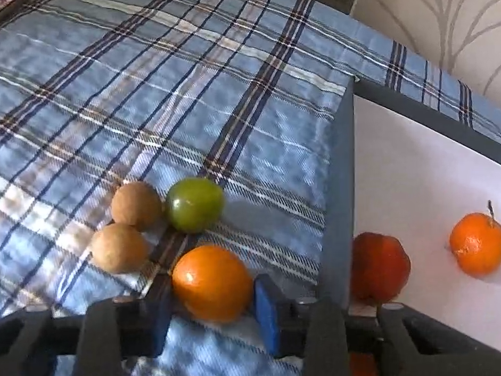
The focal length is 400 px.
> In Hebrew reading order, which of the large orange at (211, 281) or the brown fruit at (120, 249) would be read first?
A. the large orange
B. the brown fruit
A
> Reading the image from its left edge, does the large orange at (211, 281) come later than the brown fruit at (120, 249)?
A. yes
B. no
A
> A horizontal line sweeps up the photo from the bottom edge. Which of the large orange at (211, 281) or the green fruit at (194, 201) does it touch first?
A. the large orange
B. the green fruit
A
